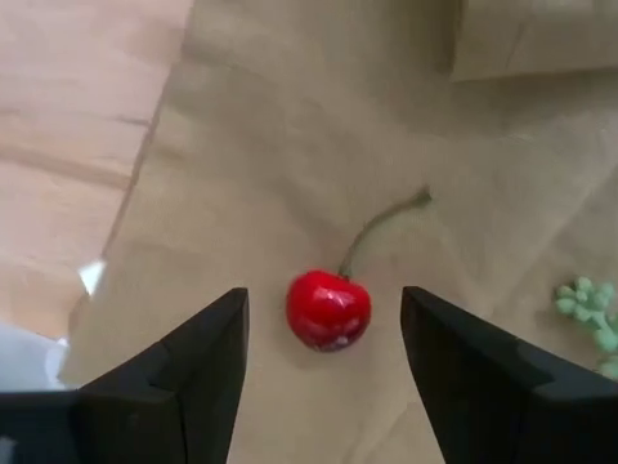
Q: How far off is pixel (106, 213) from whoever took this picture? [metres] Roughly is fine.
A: Around 0.13 m.
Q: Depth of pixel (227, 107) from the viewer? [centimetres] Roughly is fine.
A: Roughly 11 cm.
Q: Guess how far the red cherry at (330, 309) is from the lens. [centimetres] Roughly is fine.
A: Depth: 11 cm.
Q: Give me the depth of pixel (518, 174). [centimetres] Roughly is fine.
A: Roughly 11 cm.
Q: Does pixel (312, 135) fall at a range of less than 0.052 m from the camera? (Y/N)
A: N
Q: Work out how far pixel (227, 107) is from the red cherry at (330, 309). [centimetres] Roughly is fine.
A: The distance is about 6 cm.
